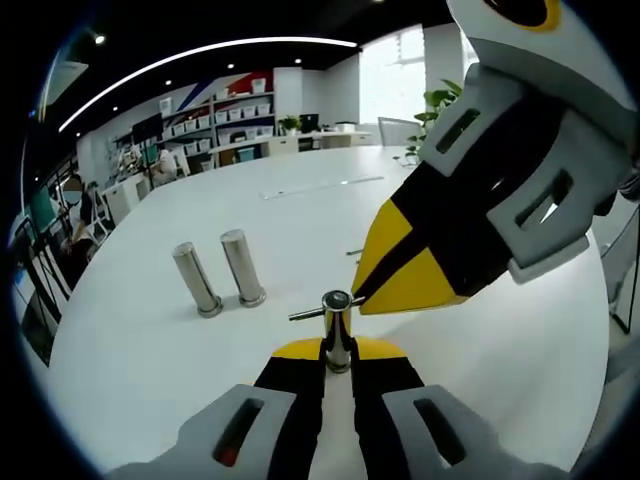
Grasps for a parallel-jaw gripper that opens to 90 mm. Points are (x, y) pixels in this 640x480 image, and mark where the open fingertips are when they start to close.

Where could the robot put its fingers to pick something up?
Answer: [[219, 276], [266, 260]]

